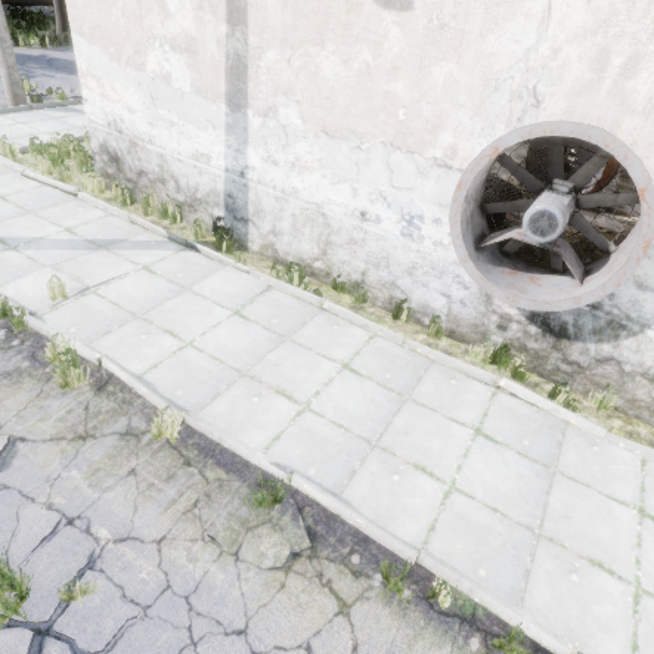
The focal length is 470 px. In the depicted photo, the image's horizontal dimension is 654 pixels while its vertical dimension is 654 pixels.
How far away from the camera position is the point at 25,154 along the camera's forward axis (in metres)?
11.6

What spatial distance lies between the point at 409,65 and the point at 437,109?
652 millimetres

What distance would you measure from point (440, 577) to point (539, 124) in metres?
4.67

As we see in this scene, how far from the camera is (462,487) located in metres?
5.33

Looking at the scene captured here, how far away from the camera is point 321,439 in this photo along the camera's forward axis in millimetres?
5665

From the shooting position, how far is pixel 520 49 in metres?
5.35

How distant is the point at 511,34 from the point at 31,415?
695cm

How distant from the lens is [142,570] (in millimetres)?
4244

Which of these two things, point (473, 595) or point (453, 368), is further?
point (453, 368)

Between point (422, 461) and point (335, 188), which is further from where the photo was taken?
point (335, 188)

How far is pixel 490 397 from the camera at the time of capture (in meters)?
6.60

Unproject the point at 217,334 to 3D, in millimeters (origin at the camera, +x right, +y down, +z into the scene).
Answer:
(-1602, 114, 7017)

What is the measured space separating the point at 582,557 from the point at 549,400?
2.21m

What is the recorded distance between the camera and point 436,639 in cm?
403

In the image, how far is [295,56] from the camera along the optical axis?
22.4 ft

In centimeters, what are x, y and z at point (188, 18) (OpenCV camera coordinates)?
(-214, -478, 746)

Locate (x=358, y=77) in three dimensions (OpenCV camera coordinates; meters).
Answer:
(0.43, -3.40, 6.48)

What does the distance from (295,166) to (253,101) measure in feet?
3.86

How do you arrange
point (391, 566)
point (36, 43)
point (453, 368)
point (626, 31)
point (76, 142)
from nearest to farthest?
point (391, 566), point (626, 31), point (453, 368), point (76, 142), point (36, 43)

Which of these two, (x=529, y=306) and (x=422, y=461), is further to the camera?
(x=529, y=306)

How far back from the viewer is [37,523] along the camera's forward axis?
4441 mm

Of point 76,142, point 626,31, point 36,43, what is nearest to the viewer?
point 626,31

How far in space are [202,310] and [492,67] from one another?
5150mm
